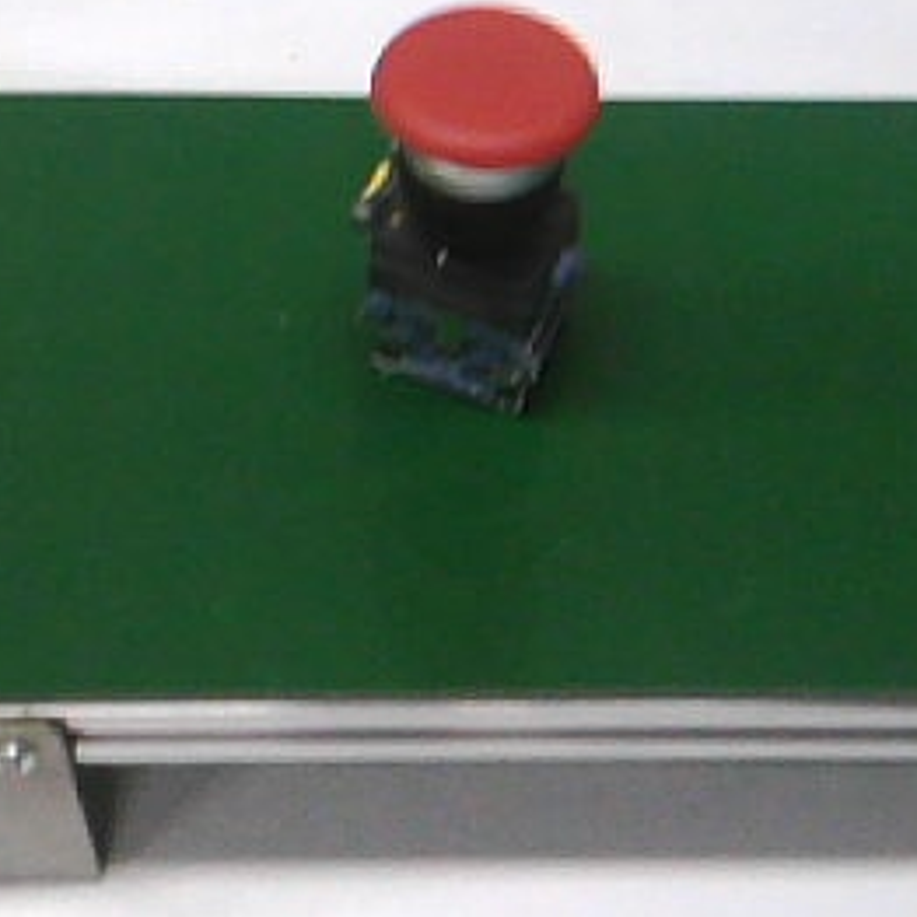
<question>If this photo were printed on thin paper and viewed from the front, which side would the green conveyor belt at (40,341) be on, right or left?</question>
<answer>Left</answer>
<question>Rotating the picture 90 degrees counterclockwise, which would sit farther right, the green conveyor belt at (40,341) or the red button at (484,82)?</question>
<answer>The green conveyor belt</answer>
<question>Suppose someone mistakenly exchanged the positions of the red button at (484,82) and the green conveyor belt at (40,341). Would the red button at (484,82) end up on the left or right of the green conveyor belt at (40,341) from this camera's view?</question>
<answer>Left</answer>
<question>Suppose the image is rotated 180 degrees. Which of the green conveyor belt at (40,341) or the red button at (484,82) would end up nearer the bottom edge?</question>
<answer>The red button</answer>
